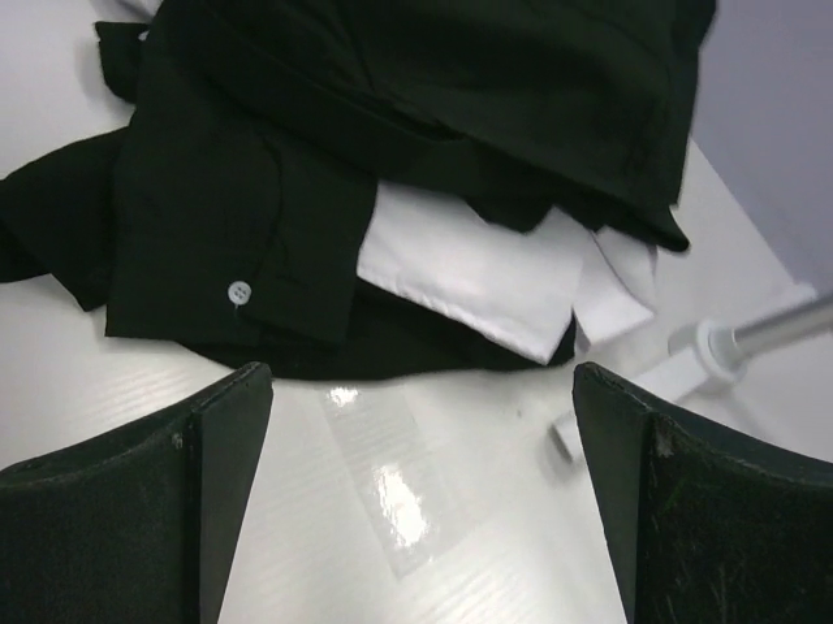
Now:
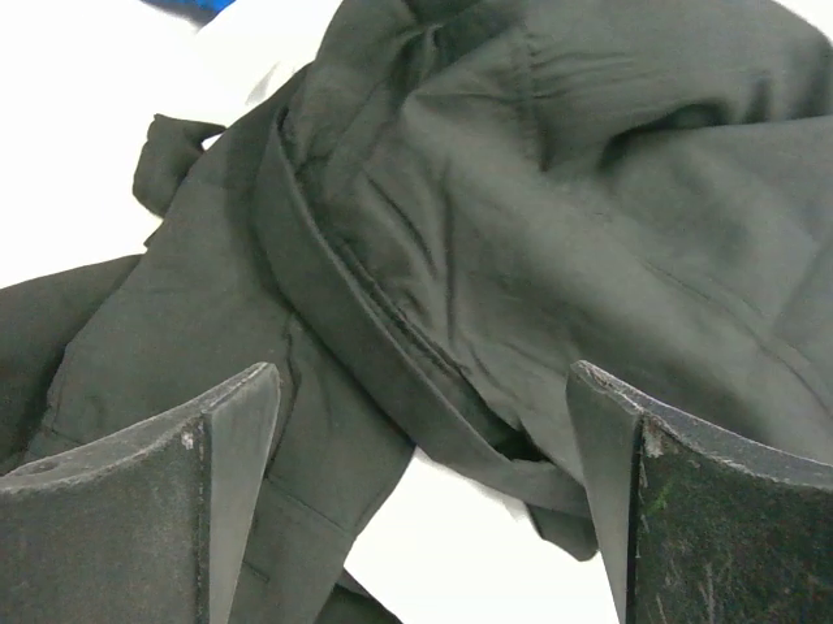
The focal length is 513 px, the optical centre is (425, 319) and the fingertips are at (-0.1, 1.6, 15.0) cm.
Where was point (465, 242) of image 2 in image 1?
[355, 11]
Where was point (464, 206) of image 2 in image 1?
out of view
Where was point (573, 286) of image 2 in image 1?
[438, 13]
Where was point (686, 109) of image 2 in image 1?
out of view
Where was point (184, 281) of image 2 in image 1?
[172, 121]
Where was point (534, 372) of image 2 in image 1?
[437, 90]
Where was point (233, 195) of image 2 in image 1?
[179, 58]
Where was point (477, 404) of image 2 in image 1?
[404, 118]
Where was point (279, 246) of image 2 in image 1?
[229, 72]
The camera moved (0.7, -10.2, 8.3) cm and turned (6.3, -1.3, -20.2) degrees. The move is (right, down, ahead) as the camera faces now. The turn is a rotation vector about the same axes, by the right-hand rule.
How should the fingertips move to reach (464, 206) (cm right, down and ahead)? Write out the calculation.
Match in image 1: out of view, so can't triangulate
Depth ≈ 18.7 cm
Right of the camera = (x - centre x) * depth / focal length = (464 - 425) * 18.7 / 513 = 1.4 cm
Down from the camera = (y - centre y) * depth / focal length = (206 - 319) * 18.7 / 513 = -4.1 cm
From the fingertips = (right, down, depth) - fingertips = (1.4, -4.1, 18.7) - (-0.1, 1.6, 15.0) = (1.5, -5.7, 3.7) cm
Between the fingers? no
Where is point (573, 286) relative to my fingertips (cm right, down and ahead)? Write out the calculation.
Match in image 1: (438, 13)
Lens distortion: small
With the camera's turn undone = (438, 13) rotated by (-6.3, 1.3, 20.2) degrees = (538, 107)
Parallax in y = 107 - 286 = -179 px
Pixels from centre = 107 - 319 = -212 px
Depth = (focal length * move down - pixels from centre * move ahead) / parallax = (513 * (-10.2) - (-212) * 8.3) / (-179) = (-5232.6 - (-1759.6)) / (-179) = -3473 / (-179) = 19.4 cm
Right of the camera = (x - centre x) * depth / focal length = (573 - 425) * 19.4 / 513 = 5.6 cm
Down from the camera = (y - centre y) * depth / focal length = (286 - 319) * 19.4 / 513 = -1.2 cm
From the fingertips = (right, down, depth) - fingertips = (5.6, -1.2, 19.4) - (-0.1, 1.6, 15.0) = (5.7, -2.8, 4.4) cm
Between the fingers? no
